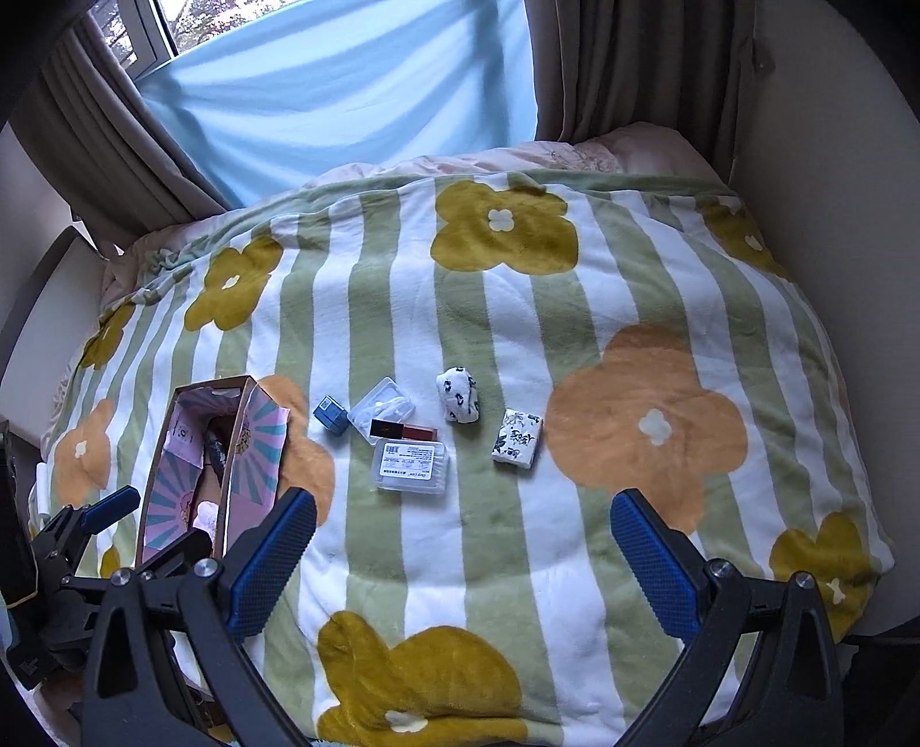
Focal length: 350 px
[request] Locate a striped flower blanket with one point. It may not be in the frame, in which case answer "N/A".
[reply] column 517, row 299
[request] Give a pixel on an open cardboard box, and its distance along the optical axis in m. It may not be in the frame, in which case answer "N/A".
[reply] column 233, row 454, 0.352 meters
